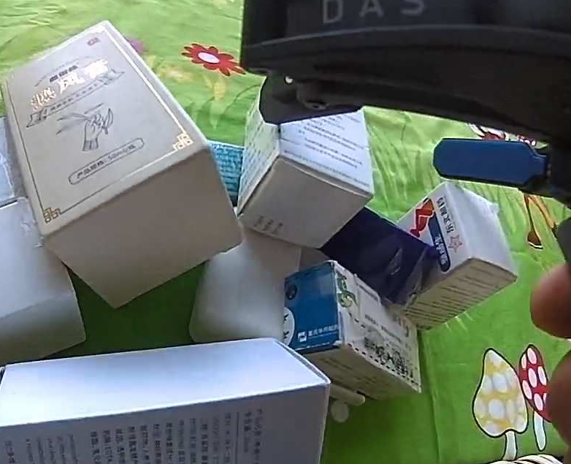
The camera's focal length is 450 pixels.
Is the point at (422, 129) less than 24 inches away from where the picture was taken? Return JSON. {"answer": true}
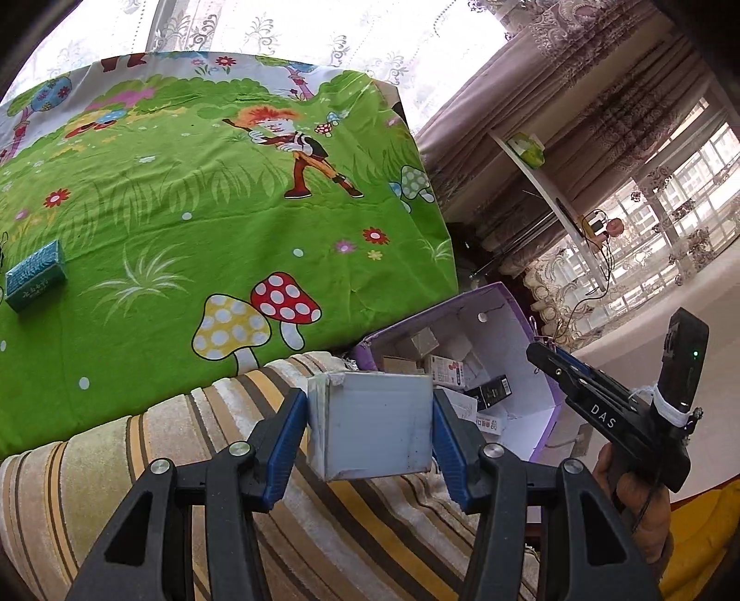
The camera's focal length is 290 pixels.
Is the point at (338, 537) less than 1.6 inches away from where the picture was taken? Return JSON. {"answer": false}
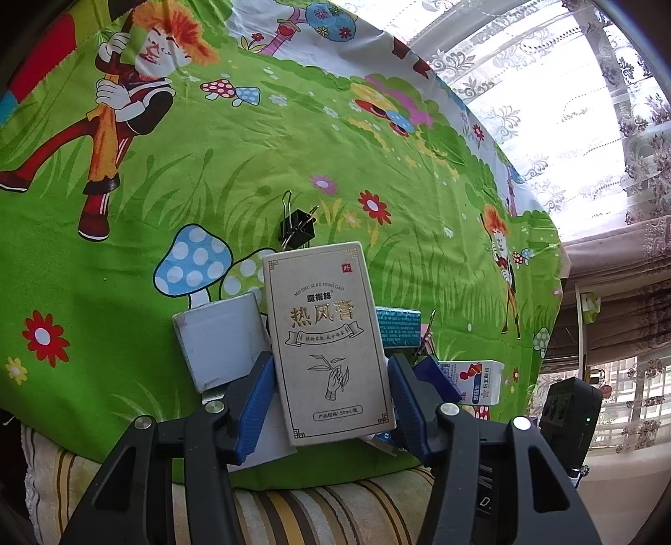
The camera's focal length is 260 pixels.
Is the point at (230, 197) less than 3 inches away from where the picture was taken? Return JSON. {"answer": false}
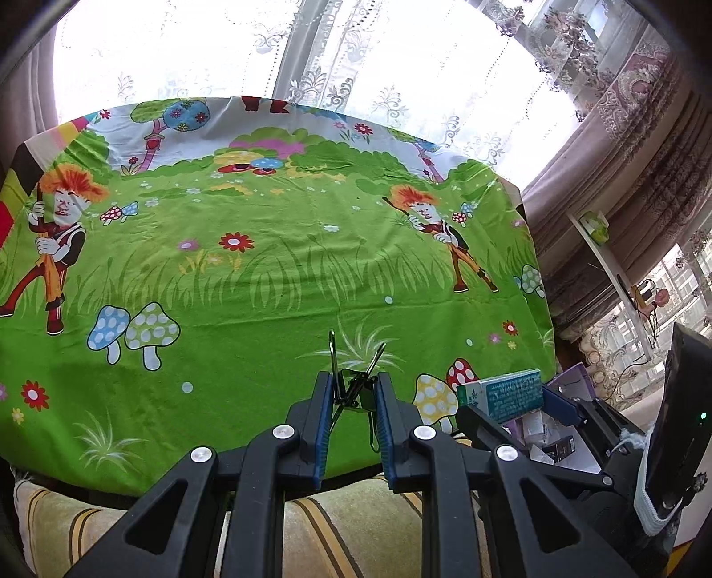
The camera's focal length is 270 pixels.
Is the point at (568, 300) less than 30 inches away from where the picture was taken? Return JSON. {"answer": false}
